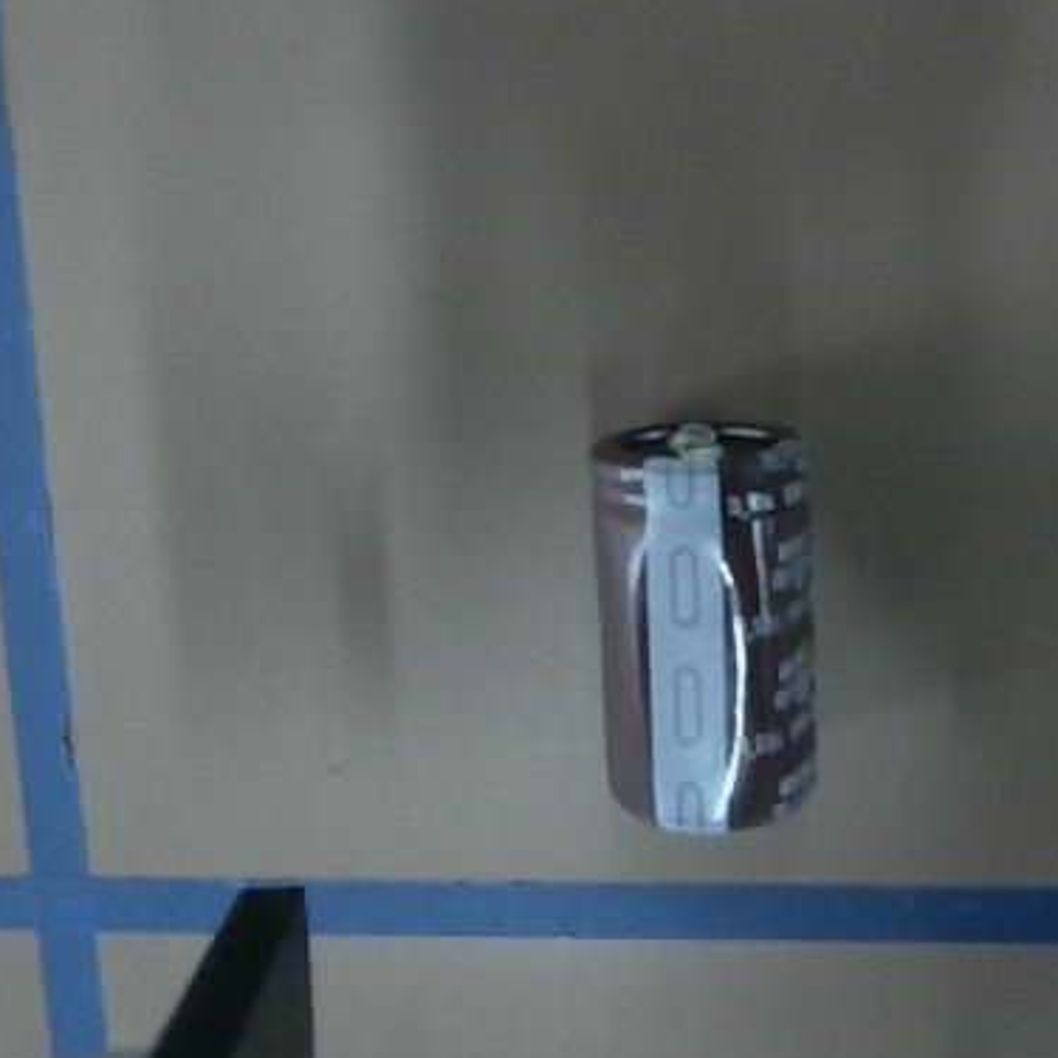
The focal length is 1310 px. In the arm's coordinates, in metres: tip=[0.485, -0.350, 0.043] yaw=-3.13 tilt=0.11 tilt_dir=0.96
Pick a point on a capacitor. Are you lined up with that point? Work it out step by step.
Capacitor: at (703, 562)
Going straight down, the gripper lands at: (682, 852)
Error right in the picture ≈ 0.002 m
Error up in the picture ≈ 0.040 m
Picture right, in the arm's axes = (cos(yaw), sin(yaw)) = (cos(-3.13), sin(-3.13)) = (-1.000, -0.012)
Picture up, in the arm's axes = (-sin(yaw), cos(yaw)) = (0.012, -1.000)
Move = error right × picture right + error up × picture up = 0.002 × (-1.000, -0.012) + 0.040 × (0.012, -1.000) = (-0.002, -0.040) m
Goal = tip + move = (0.485, -0.350) + (-0.002, -0.040) = (0.483, -0.390) m
Length of the move = √((-0.002)² + (-0.040)²) = 0.040 m
Lined up (within 0.02 m)? 0.040 ≥ 0.02, so no
